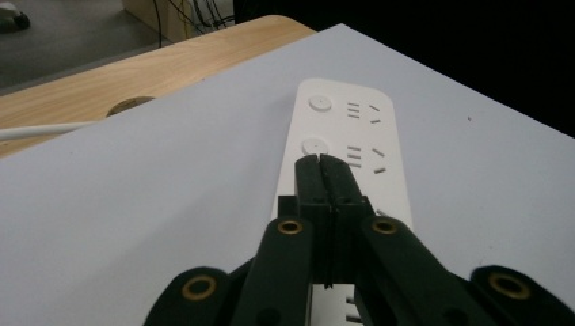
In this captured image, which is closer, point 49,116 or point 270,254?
point 270,254

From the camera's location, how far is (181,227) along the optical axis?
157 millimetres

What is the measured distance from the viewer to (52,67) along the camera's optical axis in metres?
1.220

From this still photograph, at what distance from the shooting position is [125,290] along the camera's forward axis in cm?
13.3

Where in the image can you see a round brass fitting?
(129,103)

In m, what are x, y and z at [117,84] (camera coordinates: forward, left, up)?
(0.259, 0.151, 0.069)

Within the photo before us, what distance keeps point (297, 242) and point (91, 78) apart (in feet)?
0.918

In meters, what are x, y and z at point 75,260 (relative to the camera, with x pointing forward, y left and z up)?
(0.139, 0.102, -0.046)

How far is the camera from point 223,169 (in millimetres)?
186

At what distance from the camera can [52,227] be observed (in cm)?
14.8

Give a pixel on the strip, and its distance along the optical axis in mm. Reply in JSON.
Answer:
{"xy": [339, 122], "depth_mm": 181}

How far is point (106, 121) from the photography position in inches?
7.87

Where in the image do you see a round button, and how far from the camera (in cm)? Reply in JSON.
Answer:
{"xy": [315, 144], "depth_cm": 16.4}

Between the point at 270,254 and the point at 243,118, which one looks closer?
the point at 270,254

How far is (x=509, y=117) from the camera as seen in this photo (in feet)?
0.860

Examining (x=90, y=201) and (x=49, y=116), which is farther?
(x=49, y=116)

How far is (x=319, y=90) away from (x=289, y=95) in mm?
48

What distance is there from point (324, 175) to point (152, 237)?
10.5 centimetres

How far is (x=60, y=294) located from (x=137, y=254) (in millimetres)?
33

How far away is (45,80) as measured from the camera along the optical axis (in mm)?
1157
